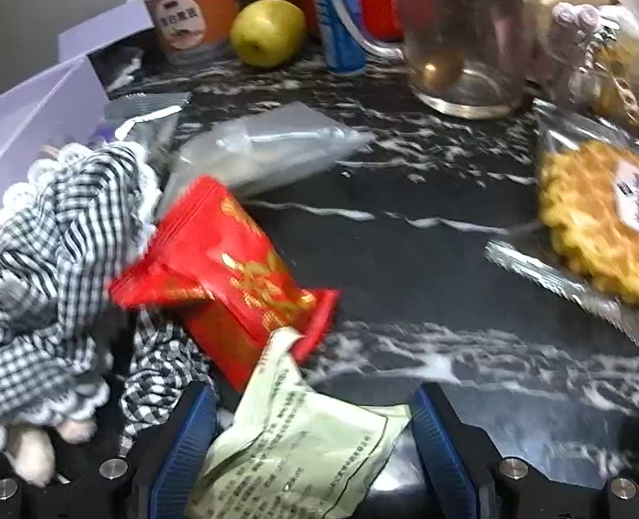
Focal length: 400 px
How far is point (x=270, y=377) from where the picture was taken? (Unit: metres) Approximately 0.104 metres.
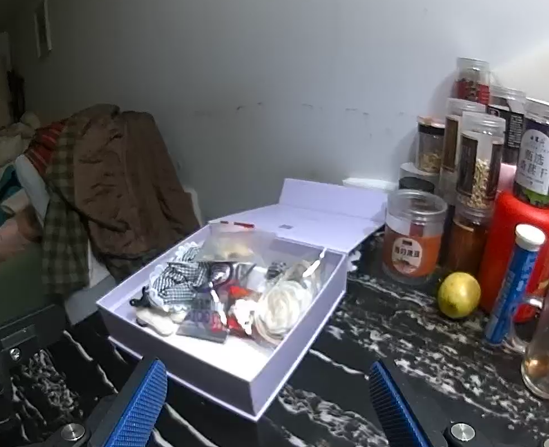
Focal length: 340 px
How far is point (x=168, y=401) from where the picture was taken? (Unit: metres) Approximately 0.297 metres.
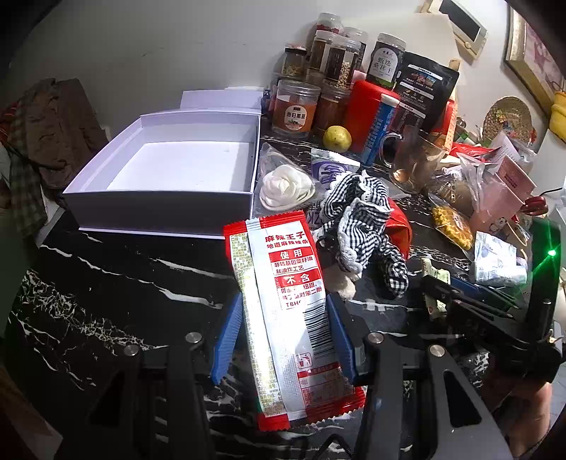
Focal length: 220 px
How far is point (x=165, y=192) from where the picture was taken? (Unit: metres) Approximately 0.164 metres.
